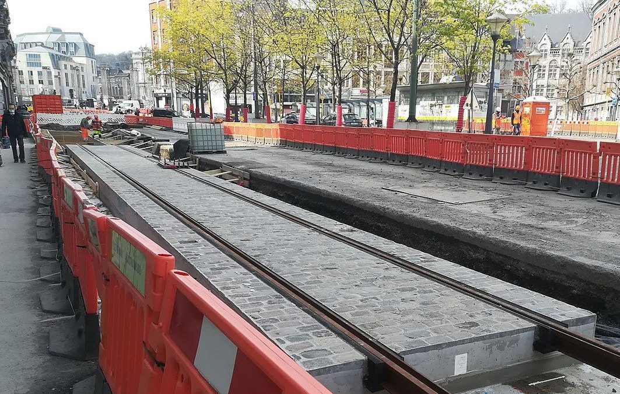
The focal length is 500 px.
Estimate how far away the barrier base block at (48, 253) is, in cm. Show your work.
Edge pixels: (39, 253), (57, 253)
True size: about 27.5 cm
Size in pixels = 57 - 39 = 18 px
Depth = focal length * true size / size in pixels = 500 * 27.5 / 18 = 763.9 cm
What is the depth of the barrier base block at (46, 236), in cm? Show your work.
Edge pixels: (35, 235), (55, 235)
True size: about 33.9 cm
Size in pixels = 55 - 35 = 20 px
Depth = focal length * true size / size in pixels = 500 * 33.9 / 20 = 847.5 cm
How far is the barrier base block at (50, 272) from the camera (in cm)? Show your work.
Edge pixels: (39, 272), (59, 272)
True size: about 28.6 cm
Size in pixels = 59 - 39 = 20 px
Depth = focal length * true size / size in pixels = 500 * 28.6 / 20 = 715.0 cm
